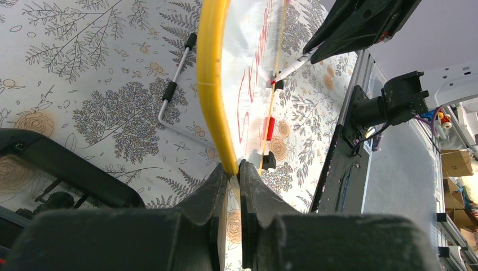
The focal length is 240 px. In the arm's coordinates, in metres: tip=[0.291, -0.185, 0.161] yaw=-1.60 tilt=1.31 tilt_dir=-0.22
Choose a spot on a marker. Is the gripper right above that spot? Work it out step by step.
Marker: at (304, 58)
Where the gripper would land: (158, 196)
Error right in the picture ≈ 0.123 m
Error up in the picture ≈ 0.165 m
Picture right, in the arm's axes = (cos(yaw), sin(yaw)) = (cos(-1.60), sin(-1.60)) = (-0.029, -1.000)
Picture up, in the arm's axes = (-sin(yaw), cos(yaw)) = (1.000, -0.029)
Move = error right · picture right + error up · picture up = 0.123 · (-0.029, -1.000) + 0.165 · (1.000, -0.029) = (0.161, -0.128) m
Target = tip + move = (0.291, -0.185) + (0.161, -0.128) = (0.452, -0.313) m
Length of the move = √(0.161² + (-0.128)²) = 0.206 m
Lined up (within 0.02 m)? 0.206 ≥ 0.02, so no
